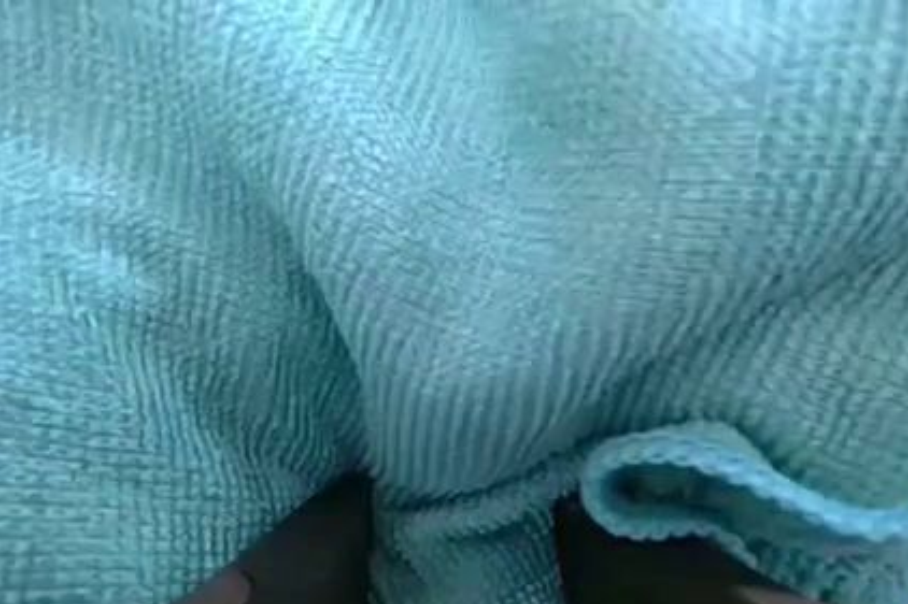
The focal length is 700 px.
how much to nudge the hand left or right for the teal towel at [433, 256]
Left by 0.8 centimeters
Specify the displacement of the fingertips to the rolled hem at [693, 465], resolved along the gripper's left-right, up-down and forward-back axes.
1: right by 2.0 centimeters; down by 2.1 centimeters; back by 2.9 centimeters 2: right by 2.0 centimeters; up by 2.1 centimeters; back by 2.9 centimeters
2
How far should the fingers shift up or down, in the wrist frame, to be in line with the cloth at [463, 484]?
Up by 1.1 centimeters
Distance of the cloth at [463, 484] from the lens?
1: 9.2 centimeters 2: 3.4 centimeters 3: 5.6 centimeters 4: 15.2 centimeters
1
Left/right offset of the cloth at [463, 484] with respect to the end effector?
Left by 0.3 centimeters
